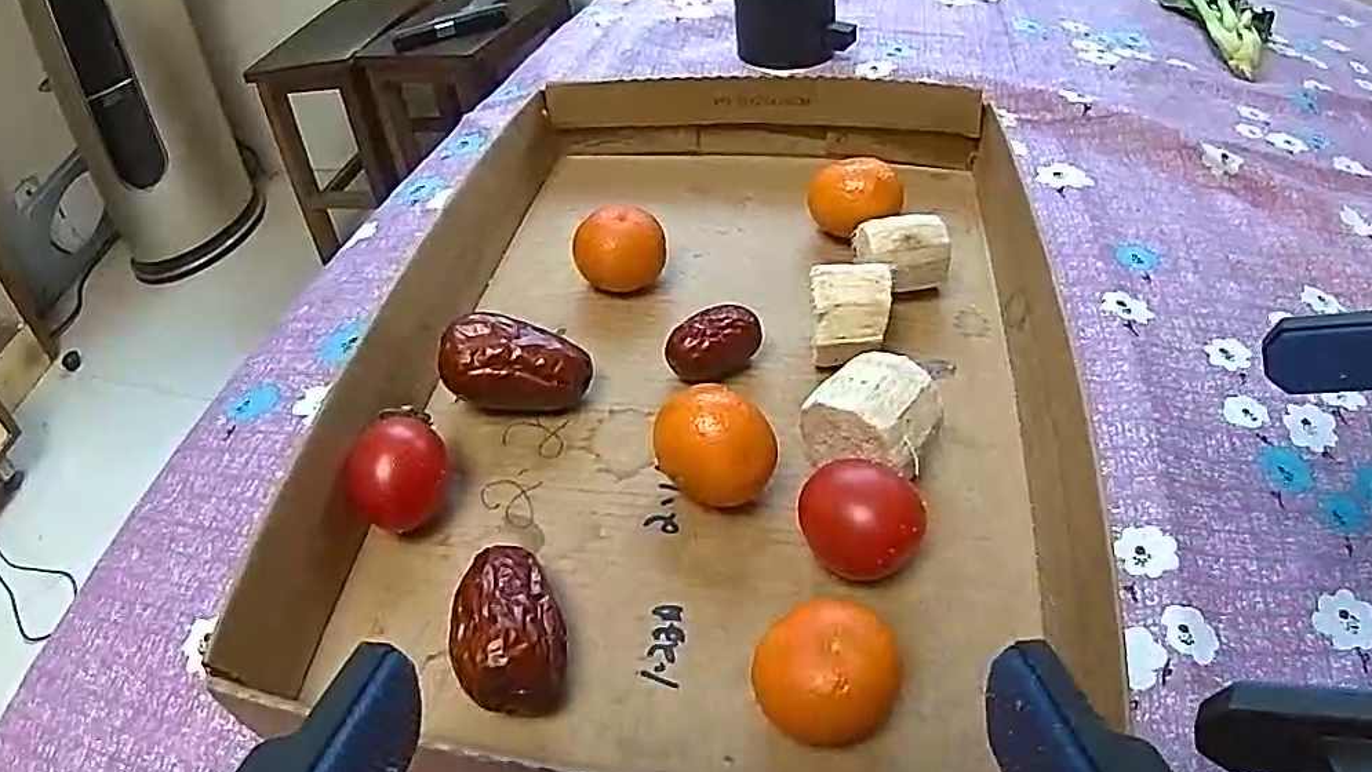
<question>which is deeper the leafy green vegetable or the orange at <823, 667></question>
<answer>the leafy green vegetable</answer>
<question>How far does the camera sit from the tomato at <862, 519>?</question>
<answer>20.5 cm</answer>
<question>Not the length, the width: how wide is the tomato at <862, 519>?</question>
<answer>3.2 cm</answer>
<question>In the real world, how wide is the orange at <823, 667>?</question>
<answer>3.4 cm</answer>
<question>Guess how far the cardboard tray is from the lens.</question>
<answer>19.1 cm</answer>
